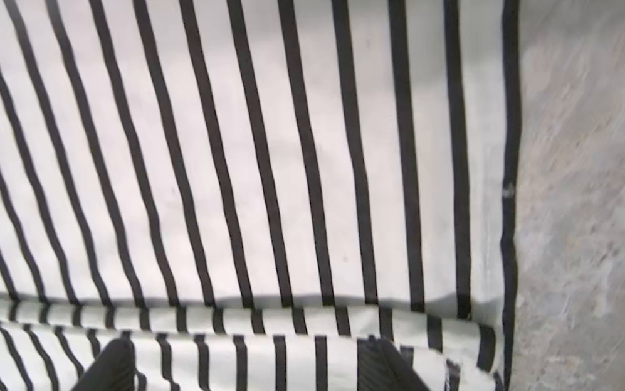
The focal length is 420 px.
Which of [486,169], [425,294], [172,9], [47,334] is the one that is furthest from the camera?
[47,334]

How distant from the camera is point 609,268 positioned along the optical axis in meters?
0.18

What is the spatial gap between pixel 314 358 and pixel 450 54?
141 millimetres

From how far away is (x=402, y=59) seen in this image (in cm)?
15.0

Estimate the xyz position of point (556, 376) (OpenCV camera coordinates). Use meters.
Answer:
(0.098, 0.067, 0.208)

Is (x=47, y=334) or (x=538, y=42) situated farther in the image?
(x=47, y=334)

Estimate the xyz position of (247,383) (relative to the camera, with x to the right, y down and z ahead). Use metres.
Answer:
(-0.034, 0.086, 0.227)

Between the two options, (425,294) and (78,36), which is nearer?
(78,36)

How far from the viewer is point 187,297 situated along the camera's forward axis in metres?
0.21

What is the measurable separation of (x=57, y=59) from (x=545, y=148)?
18.7 centimetres

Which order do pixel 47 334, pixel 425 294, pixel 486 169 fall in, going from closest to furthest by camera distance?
pixel 486 169
pixel 425 294
pixel 47 334

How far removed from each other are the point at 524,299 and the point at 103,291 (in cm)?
18.8

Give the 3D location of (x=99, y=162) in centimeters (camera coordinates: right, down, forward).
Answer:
(-9.4, -1.3, 17.5)

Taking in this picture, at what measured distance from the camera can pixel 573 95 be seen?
0.503ft

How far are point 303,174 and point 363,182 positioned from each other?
0.02m

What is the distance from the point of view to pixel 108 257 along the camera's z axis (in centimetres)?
19.8

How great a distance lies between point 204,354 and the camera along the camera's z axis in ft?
0.72

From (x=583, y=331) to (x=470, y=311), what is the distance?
0.04 m

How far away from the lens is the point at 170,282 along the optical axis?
202 mm

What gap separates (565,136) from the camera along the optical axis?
0.16 m

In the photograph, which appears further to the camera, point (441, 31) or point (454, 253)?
point (454, 253)

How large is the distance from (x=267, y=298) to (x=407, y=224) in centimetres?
7.0

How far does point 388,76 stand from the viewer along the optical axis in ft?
0.50
